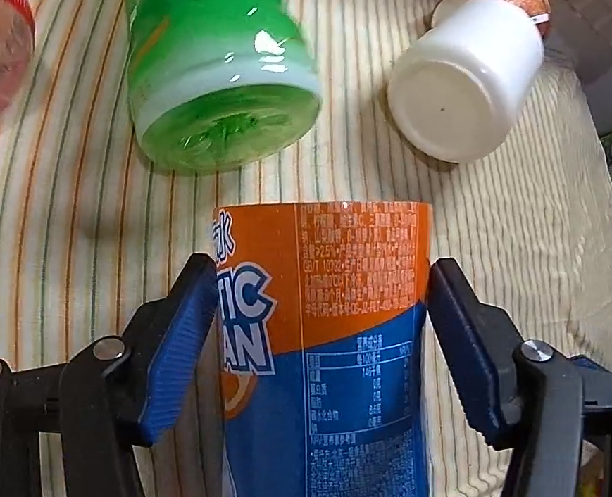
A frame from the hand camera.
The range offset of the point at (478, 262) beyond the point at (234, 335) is 13.7 cm.
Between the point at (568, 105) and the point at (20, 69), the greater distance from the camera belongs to the point at (568, 105).
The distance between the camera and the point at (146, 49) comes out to 12.0 cm.
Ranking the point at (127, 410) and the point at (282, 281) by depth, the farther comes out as the point at (282, 281).
